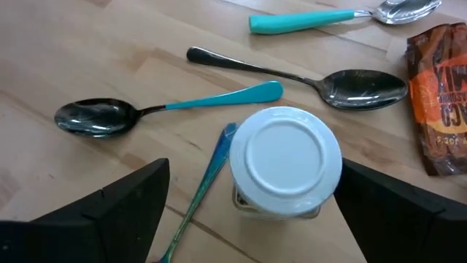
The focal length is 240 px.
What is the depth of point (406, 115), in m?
0.211
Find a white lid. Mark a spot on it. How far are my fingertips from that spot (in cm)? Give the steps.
Where the fingertips would meet: at (255, 170), depth ≈ 10.9 cm
White lid: at (287, 162), depth ≈ 9.2 cm
Forward = object depth − fingertip depth = 9.2 − 10.9 = -1.7 cm
Right of the fingertips ≈ 1.1 cm
Down from the fingertips ≈ -0.6 cm
Distance = √(forward² + right² + down²) = √((-1.7)² + 1.1² + (-0.6)²) = 2.1 cm
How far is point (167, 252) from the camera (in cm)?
18.0
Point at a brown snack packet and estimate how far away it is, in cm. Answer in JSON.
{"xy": [441, 95], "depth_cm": 19.7}
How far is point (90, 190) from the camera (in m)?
0.203
